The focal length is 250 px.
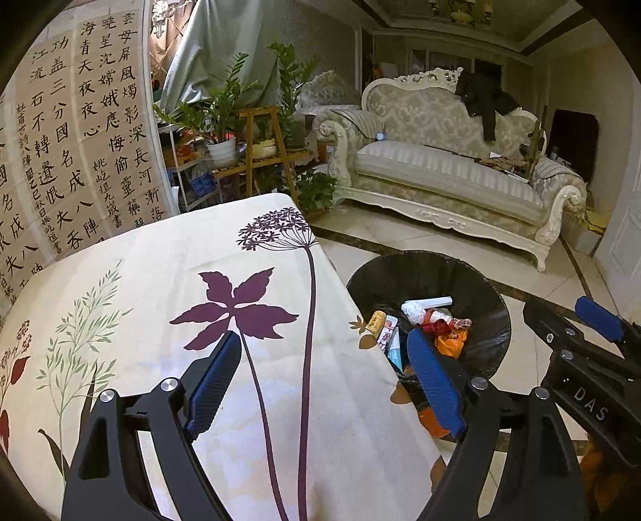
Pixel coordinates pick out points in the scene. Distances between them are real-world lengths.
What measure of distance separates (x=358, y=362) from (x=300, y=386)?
51mm

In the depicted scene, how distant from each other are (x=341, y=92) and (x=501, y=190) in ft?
9.83

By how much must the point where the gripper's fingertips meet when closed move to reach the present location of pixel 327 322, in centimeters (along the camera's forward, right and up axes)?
(9.2, 0.4, -1.4)

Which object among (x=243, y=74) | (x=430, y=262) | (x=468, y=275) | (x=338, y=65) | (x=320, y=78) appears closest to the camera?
(x=468, y=275)

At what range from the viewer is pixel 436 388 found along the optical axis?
3.11 inches

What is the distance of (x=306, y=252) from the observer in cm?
30.5

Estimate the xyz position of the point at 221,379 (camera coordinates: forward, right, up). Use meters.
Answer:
(0.087, -0.042, -0.045)

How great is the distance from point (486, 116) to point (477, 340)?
1.87m

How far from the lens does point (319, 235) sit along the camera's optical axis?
1.47 meters

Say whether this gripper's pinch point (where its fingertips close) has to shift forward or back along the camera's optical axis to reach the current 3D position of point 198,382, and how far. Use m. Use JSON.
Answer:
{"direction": "back", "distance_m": 0.057}

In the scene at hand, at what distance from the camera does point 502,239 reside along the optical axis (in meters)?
1.24

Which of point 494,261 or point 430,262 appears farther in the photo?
point 494,261

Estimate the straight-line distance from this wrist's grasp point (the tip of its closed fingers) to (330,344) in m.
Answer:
0.08

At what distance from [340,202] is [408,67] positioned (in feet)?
14.31

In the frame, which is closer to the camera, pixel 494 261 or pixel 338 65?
pixel 494 261

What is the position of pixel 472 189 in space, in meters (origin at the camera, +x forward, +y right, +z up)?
(1.162, 0.853, 0.456)

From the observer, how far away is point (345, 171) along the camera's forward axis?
1528 mm

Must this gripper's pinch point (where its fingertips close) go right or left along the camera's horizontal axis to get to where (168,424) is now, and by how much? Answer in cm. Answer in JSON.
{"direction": "left", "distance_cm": 4.5}

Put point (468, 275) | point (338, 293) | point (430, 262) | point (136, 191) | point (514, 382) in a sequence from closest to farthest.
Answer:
point (338, 293), point (468, 275), point (430, 262), point (514, 382), point (136, 191)

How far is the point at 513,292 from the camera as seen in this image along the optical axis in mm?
1056

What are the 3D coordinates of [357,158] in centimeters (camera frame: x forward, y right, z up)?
(142.7, 21.2, 69.5)

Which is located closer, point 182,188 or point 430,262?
point 430,262

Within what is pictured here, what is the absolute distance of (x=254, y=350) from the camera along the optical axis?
0.655 ft

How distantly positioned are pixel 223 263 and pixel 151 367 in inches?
6.26

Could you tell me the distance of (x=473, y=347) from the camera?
1.015 ft

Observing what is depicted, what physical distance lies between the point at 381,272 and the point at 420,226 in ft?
4.24

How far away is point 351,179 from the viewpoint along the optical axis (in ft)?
5.08
